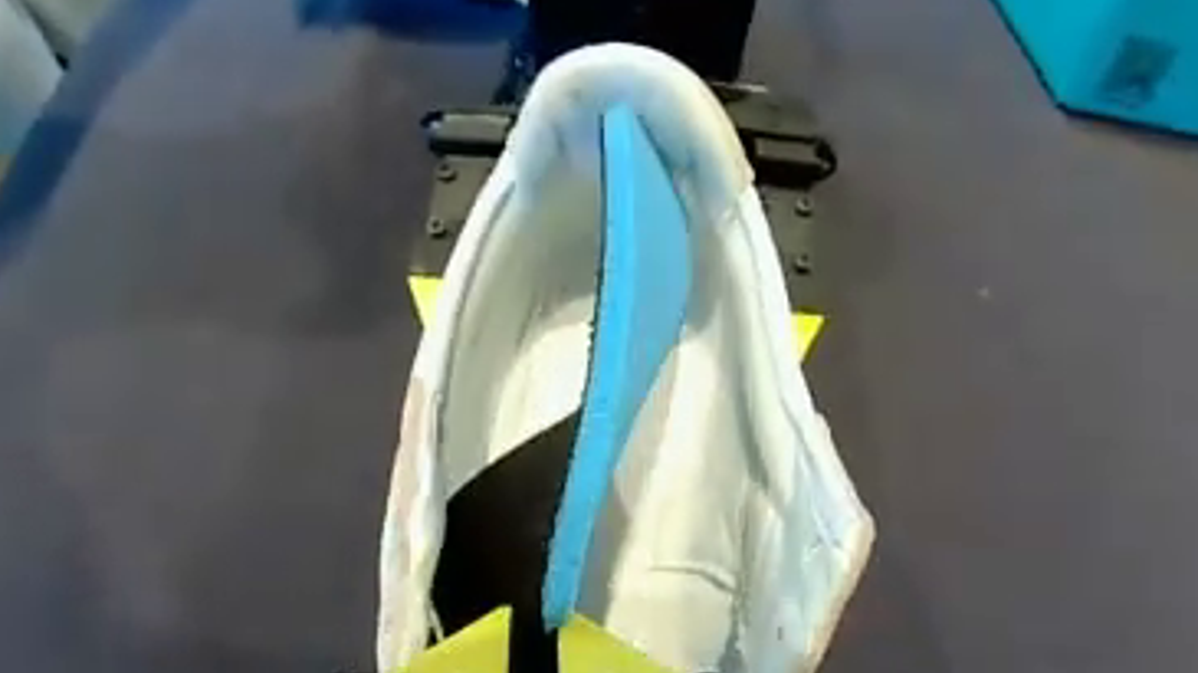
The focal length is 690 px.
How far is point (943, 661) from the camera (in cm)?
17.7
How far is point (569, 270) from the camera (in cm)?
15.7
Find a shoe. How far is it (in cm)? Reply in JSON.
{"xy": [608, 329], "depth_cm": 11.4}
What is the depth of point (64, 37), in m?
0.866
